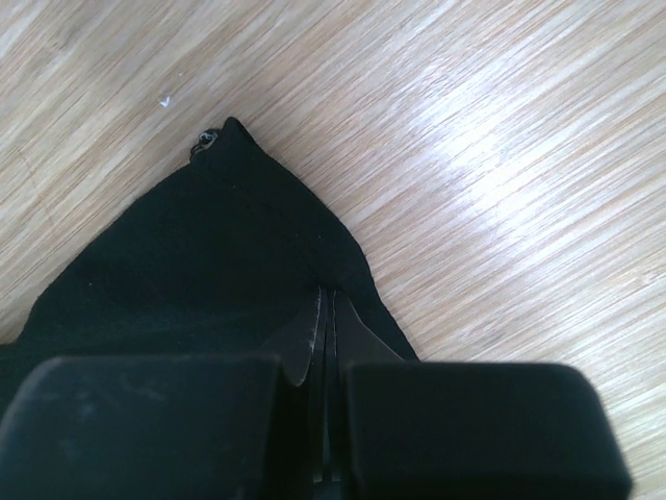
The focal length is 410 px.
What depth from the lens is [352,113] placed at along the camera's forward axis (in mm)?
128

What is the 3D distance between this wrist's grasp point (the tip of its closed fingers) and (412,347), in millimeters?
41

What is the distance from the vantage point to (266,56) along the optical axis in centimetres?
12.2

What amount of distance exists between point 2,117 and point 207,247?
75 millimetres

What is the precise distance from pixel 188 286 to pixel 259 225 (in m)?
0.037

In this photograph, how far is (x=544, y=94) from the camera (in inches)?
4.95

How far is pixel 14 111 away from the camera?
5.02 inches

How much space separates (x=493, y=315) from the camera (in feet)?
0.511

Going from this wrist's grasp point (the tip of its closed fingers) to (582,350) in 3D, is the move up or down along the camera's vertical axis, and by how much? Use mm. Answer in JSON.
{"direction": "down", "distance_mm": 23}

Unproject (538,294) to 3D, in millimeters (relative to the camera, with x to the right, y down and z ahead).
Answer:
(77, 17, 152)

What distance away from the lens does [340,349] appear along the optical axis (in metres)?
0.088

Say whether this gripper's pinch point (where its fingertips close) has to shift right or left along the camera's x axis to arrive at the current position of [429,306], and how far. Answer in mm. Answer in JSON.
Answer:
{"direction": "right", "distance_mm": 39}

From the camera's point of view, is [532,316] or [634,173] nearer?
[634,173]

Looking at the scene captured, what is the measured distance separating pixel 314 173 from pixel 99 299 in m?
0.094

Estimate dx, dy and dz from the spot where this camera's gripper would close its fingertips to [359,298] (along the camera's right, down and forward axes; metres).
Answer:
(0.012, 0.000, 0.001)

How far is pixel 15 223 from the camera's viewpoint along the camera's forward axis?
0.465ft

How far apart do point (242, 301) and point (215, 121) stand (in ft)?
0.214

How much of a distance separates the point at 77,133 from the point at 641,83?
17.8cm

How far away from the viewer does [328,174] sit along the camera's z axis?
0.444 ft

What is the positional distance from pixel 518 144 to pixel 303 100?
0.071 meters

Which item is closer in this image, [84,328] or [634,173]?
[634,173]

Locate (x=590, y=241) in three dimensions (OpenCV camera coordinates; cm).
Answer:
(9.1, -0.3, 14.4)

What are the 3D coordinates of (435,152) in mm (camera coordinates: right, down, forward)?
(33, -32, 133)

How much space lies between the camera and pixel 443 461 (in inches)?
1.17
